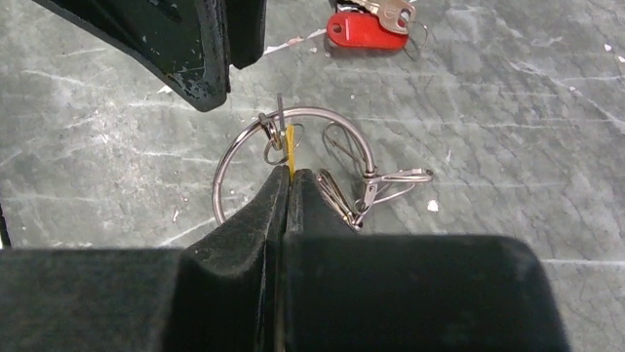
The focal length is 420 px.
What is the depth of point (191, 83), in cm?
13.1
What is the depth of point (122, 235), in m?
0.23
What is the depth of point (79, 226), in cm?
22.9
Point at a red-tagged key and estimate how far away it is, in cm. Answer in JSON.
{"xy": [356, 31], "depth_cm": 24.2}
